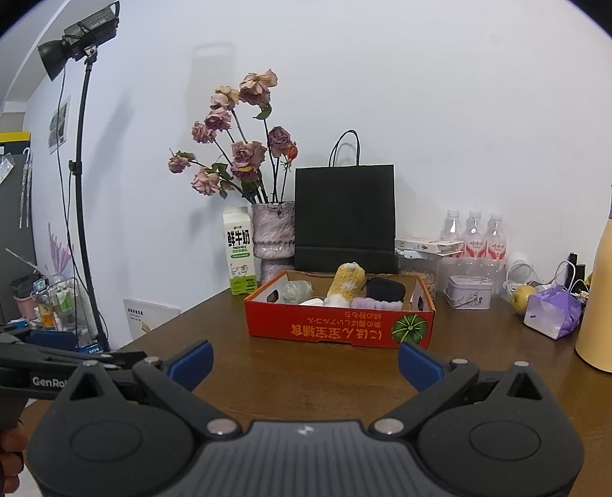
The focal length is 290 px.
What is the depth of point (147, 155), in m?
0.96
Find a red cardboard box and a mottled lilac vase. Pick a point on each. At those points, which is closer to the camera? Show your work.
Red cardboard box: pixel (271, 318), depth ≈ 49.4 cm
Mottled lilac vase: pixel (272, 220), depth ≈ 72.1 cm
Comparison: 49.4 < 72.1
Closer to the camera: red cardboard box
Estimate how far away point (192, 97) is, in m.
0.83
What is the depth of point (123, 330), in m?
1.31
